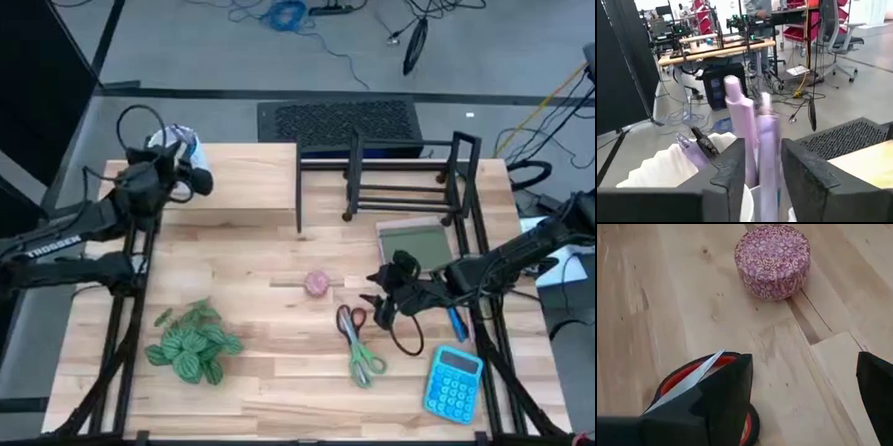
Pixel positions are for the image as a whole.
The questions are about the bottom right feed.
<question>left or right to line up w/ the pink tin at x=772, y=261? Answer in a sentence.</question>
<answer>For alignment with the pink tin at x=772, y=261, the direction of travel is left.</answer>
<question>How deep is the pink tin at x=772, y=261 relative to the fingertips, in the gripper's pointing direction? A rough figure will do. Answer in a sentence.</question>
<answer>Projected onto the approach axis, the distance from the fingertips to the pink tin at x=772, y=261 comes to 4 in.</answer>
